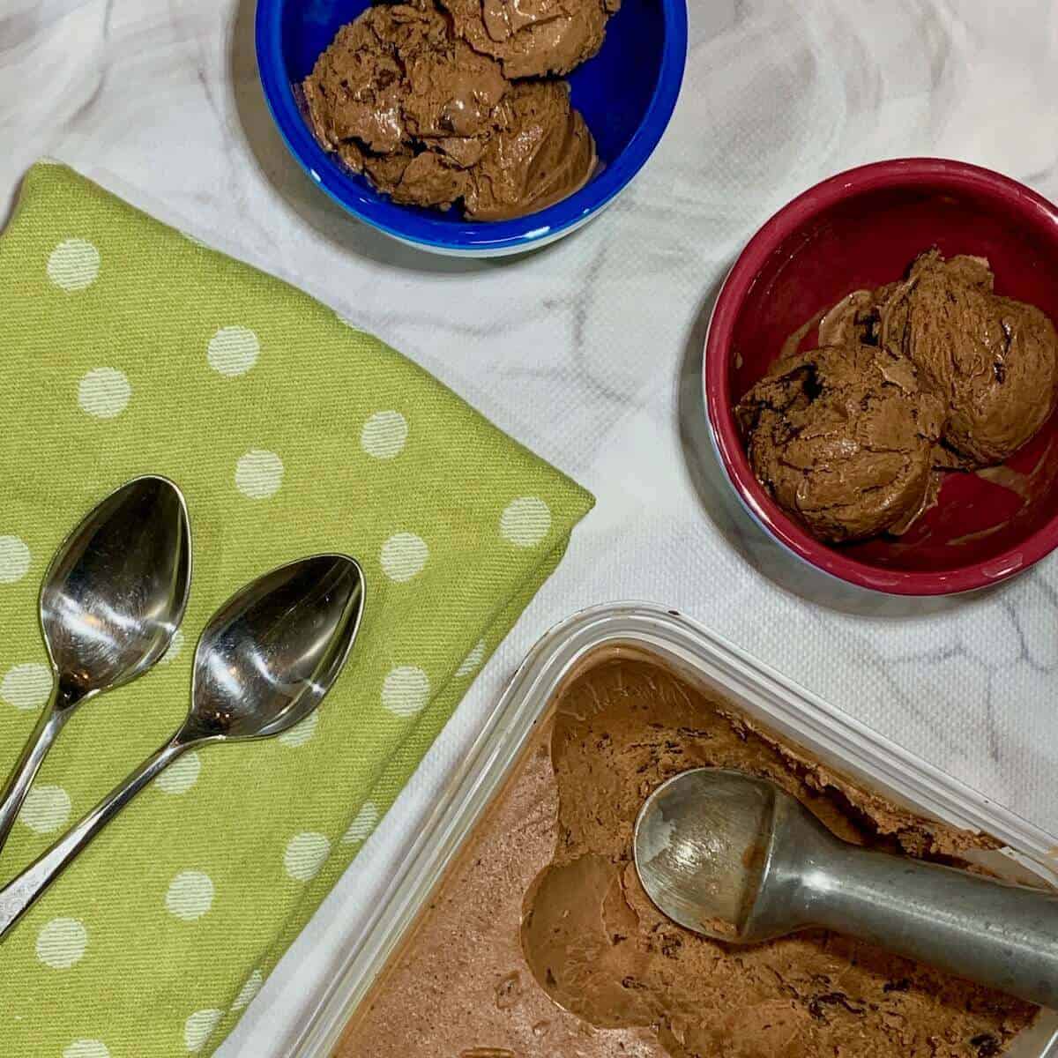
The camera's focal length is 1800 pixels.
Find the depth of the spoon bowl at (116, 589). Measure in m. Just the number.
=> 0.391
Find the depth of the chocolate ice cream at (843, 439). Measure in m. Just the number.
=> 0.382
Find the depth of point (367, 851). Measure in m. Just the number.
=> 0.417
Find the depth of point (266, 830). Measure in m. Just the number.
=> 0.399
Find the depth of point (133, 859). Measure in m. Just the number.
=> 0.398
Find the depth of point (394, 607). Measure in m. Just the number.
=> 0.400
